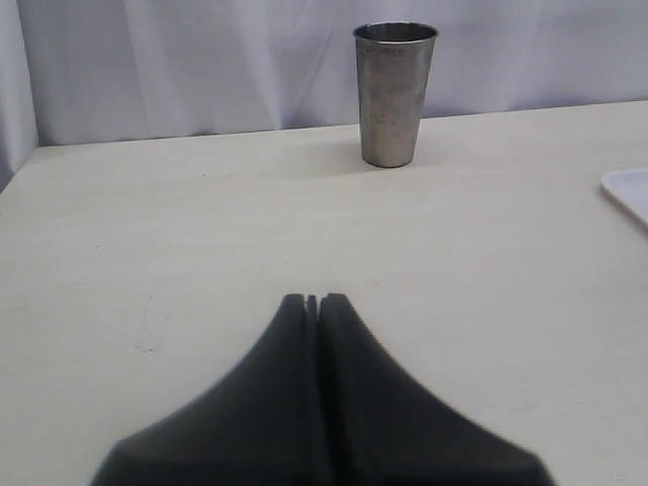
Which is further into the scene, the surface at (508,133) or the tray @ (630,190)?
The surface at (508,133).
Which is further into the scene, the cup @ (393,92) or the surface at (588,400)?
The cup @ (393,92).
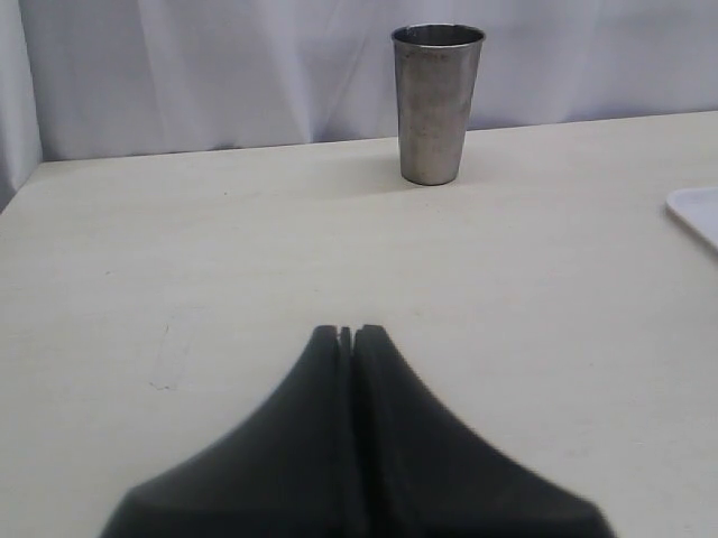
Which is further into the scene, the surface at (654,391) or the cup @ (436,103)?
The cup @ (436,103).
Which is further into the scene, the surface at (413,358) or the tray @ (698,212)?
The tray @ (698,212).
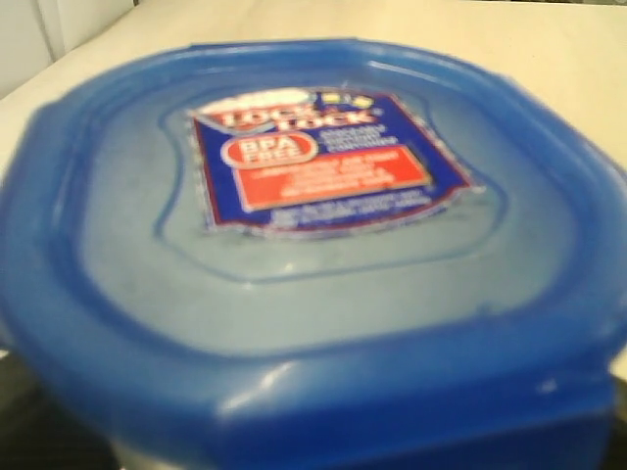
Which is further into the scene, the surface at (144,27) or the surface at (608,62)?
The surface at (144,27).
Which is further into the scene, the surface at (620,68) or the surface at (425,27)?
The surface at (425,27).
